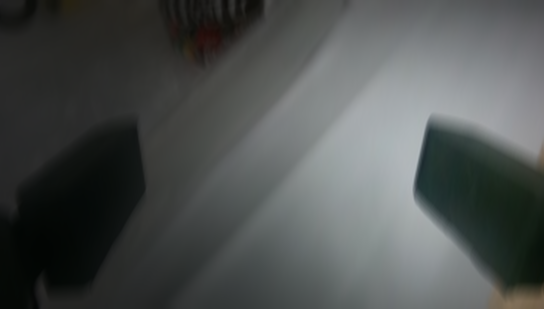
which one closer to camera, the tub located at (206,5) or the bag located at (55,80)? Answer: the tub
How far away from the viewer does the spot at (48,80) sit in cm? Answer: approximately 20.8 cm
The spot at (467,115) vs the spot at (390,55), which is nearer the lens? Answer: the spot at (467,115)
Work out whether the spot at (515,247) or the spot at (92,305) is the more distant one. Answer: the spot at (92,305)
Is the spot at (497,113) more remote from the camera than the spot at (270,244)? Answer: yes
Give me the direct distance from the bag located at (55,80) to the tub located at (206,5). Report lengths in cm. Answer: approximately 12.1 cm
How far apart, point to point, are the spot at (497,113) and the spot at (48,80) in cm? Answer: approximately 27.3 cm
